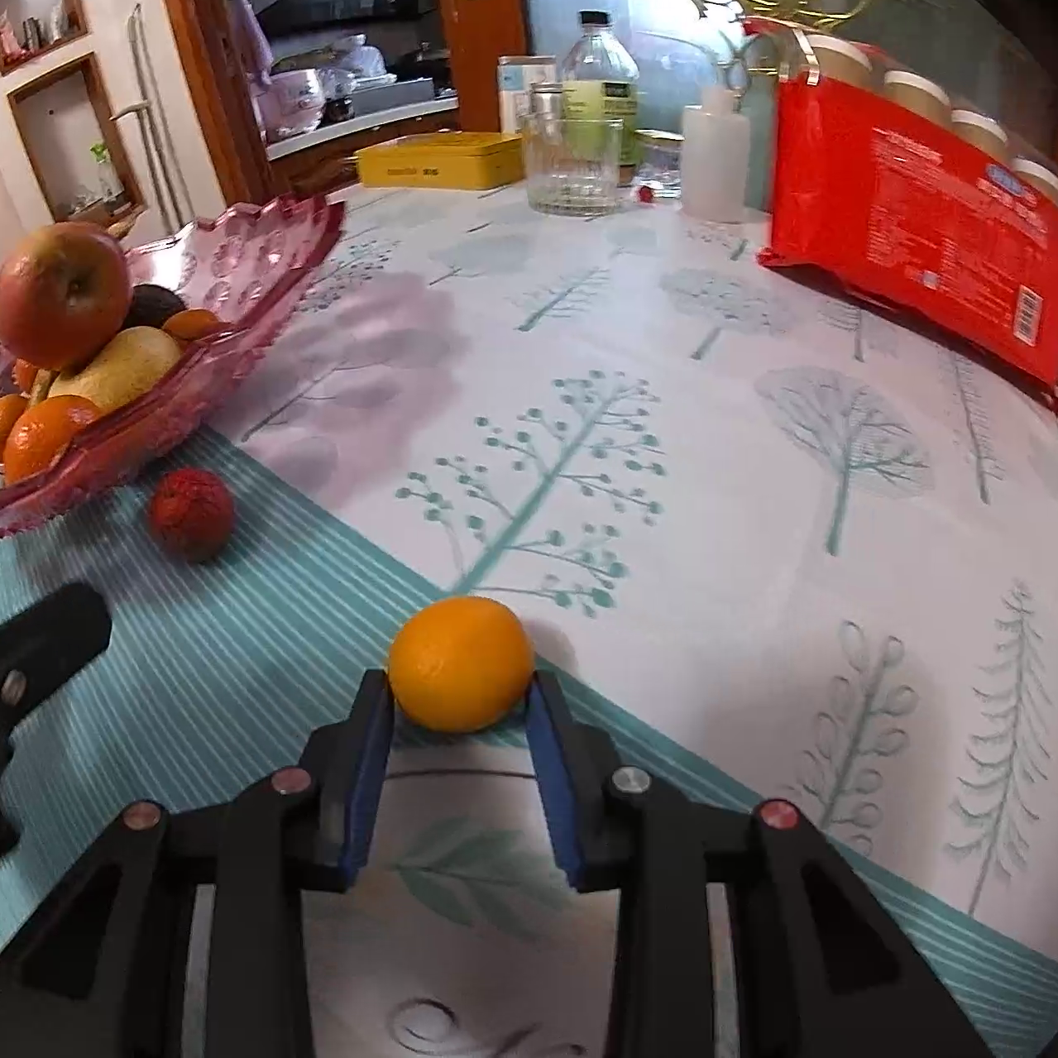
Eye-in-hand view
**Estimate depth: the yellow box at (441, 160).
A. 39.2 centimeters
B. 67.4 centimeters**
A

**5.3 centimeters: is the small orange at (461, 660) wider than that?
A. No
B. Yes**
A

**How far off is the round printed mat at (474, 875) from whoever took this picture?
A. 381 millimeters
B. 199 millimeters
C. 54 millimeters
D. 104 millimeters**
D

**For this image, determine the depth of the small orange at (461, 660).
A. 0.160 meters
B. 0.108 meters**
B

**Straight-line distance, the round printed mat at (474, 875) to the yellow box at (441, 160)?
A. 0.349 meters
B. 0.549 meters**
B

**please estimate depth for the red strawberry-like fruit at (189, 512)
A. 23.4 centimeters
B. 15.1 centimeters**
B

